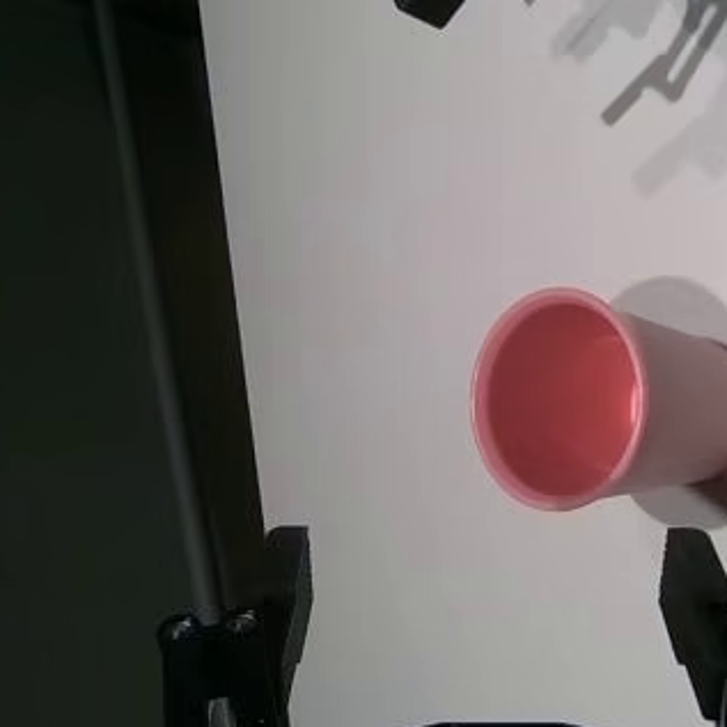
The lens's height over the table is 30 cm.
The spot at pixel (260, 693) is 22 cm above the table.
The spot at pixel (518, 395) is 7 cm above the table.
